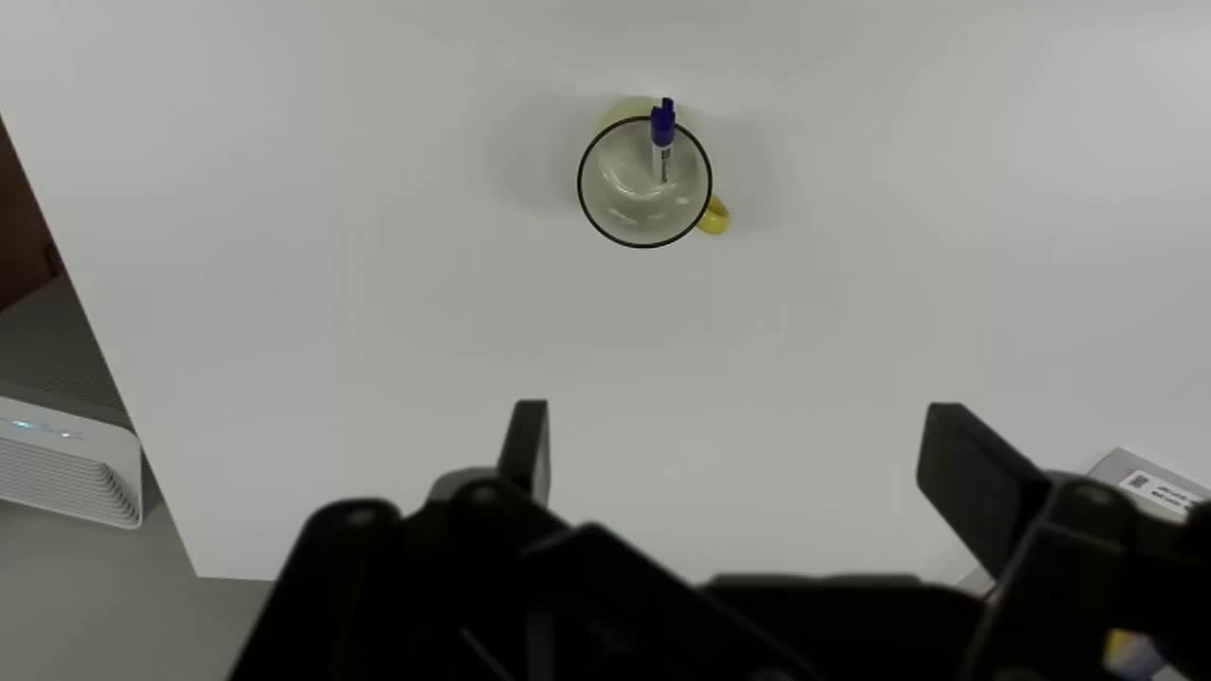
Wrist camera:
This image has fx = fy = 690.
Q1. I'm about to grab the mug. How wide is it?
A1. 9.9 centimeters

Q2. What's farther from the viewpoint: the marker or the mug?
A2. the mug

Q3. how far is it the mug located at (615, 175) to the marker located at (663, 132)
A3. 10.7 centimeters

